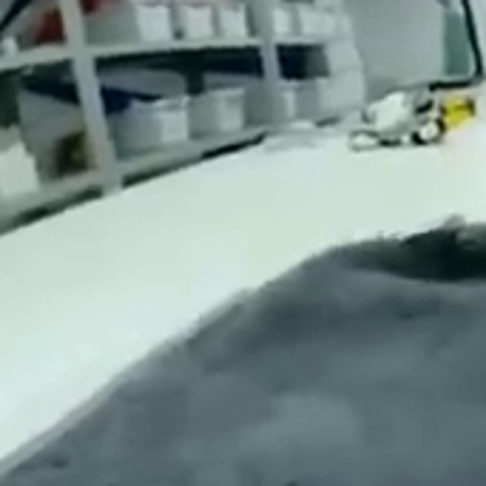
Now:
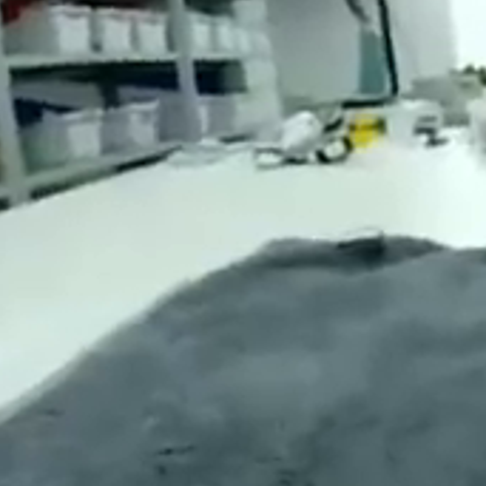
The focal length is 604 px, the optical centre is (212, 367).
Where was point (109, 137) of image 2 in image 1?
[197, 124]
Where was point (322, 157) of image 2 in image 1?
[417, 139]
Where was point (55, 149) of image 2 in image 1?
[144, 136]
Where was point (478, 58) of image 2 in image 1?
out of view
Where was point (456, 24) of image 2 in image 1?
out of view
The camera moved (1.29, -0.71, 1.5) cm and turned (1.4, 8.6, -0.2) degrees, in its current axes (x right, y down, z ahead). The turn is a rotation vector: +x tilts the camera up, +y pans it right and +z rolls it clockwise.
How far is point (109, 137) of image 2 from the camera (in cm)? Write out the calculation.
In image 1: (197, 124)
Lens distortion: too large to triangulate
Estimated depth ≈ 319.8 cm
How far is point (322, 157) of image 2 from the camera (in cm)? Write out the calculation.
In image 1: (417, 139)
Lens distortion: too large to triangulate
Estimated depth ≈ 101.5 cm
